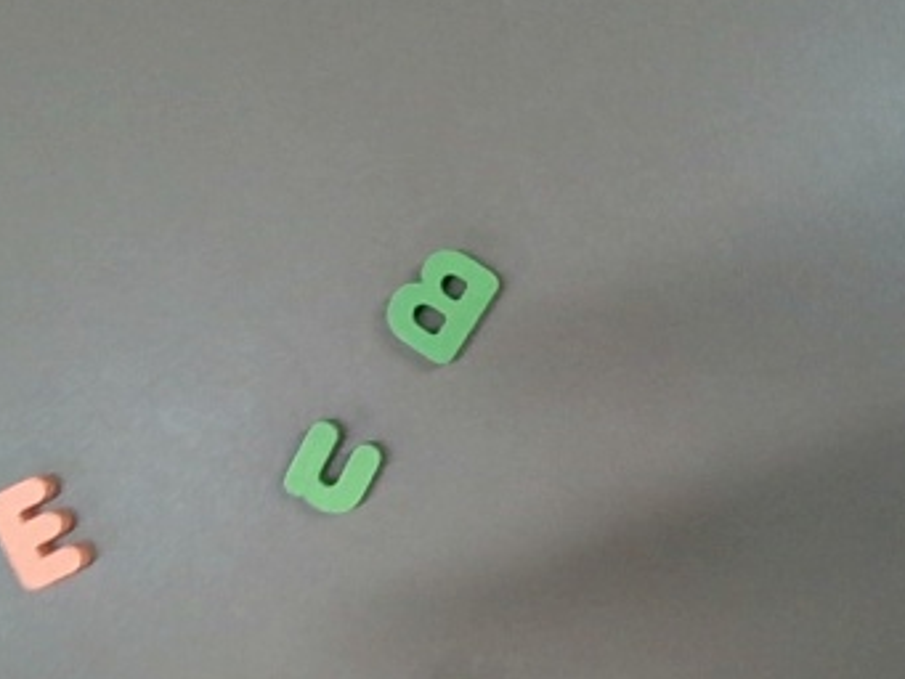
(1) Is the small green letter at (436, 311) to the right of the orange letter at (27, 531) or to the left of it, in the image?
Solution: Right.
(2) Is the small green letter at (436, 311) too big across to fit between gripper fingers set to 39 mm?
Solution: No.
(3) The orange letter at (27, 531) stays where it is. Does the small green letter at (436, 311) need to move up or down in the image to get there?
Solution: Down.
